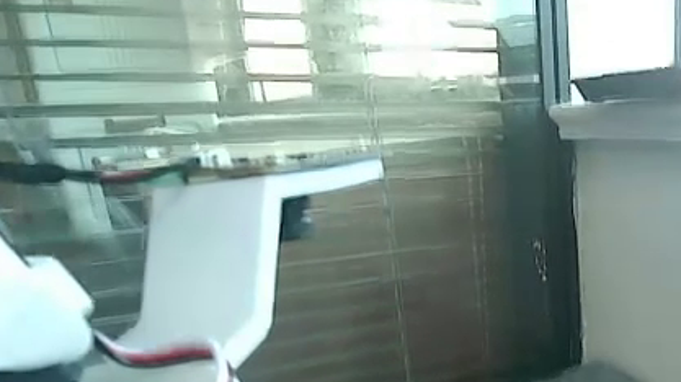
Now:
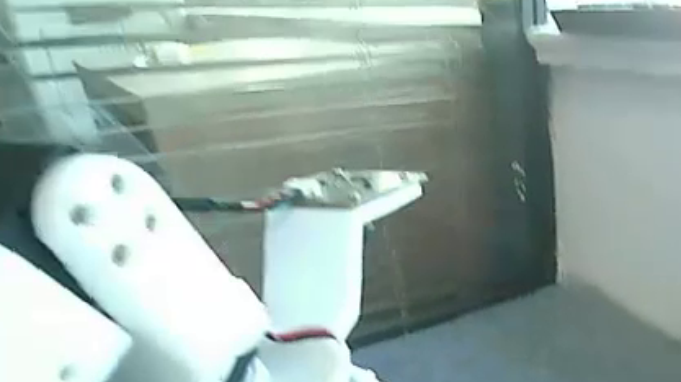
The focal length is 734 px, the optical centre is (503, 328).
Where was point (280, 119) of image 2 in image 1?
hidden
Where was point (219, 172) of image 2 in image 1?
hidden
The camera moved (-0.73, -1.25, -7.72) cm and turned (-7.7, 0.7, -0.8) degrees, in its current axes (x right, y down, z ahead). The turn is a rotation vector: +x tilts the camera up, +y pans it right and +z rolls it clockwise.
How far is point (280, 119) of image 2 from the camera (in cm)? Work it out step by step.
Same point in image 1: hidden, so can't triangulate
Estimated depth ≈ 71.6 cm
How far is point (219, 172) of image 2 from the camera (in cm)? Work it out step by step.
Same point in image 1: hidden, so can't triangulate
Estimated depth ≈ 70.2 cm
